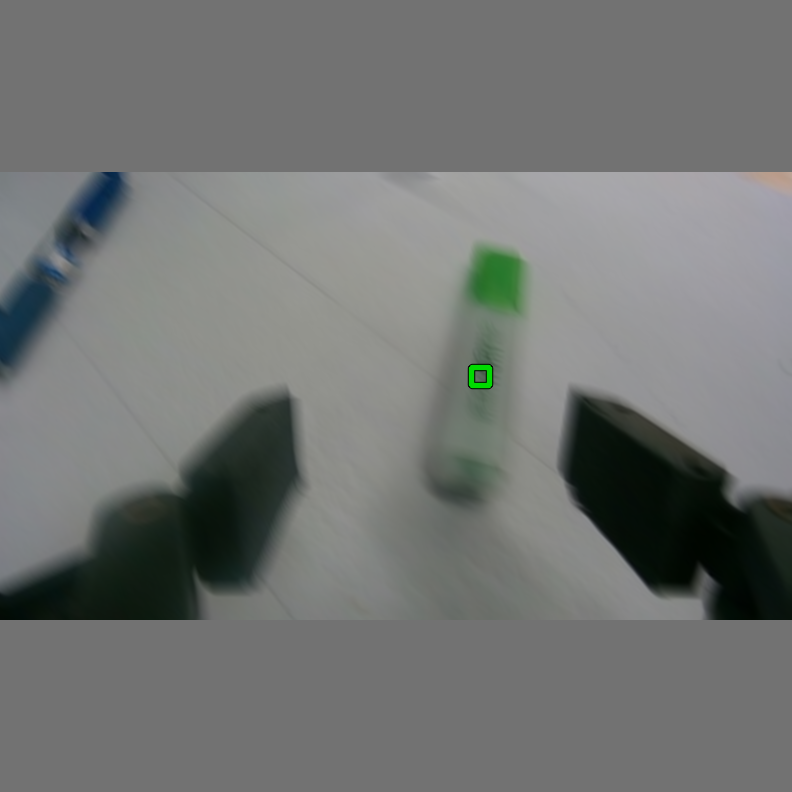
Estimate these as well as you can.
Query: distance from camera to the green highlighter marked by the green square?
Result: ~149 millimetres.
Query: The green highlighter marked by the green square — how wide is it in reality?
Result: ~24 millimetres.
